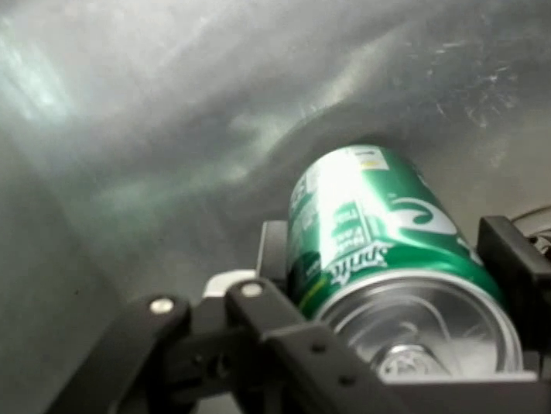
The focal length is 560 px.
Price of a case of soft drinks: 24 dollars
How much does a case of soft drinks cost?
A case of soft drinks costs 24 dollars.
I'm trying to figure out how much farther back pixel (108, 91) is than pixel (166, 322). Any idea?
Approximately 0.120 metres.
I'd like to know which is nearer the camera: the can near (384, 219) or pixel (520, 207).
The can near (384, 219), I think.
Find the difference in distance from the camera, pixel (56, 112) versus pixel (419, 179).
Around 0.040 metres, I think.
Given 0.21 metres, is pixel (426, 300) nearer the camera than that? Reply YES or NO.
YES
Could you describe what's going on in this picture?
A green Sprite can is lying between the dark jaws of a gripper, with its silver end facing the camera. Behind it is a shiny grey surface with blurry reflections and some scratches.
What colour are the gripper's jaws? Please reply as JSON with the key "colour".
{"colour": "black"}
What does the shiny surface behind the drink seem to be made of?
It seems to be made of metal.
